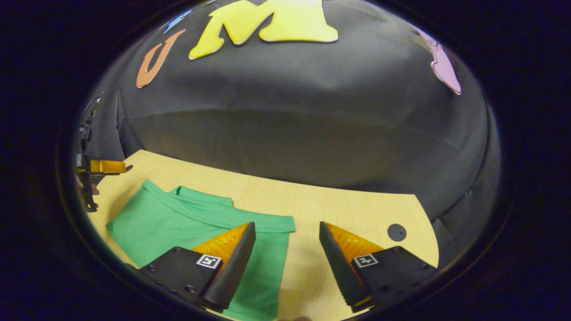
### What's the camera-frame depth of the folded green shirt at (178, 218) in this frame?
0.199 m

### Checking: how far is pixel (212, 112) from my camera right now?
0.264 m

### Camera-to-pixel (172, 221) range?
0.186 m

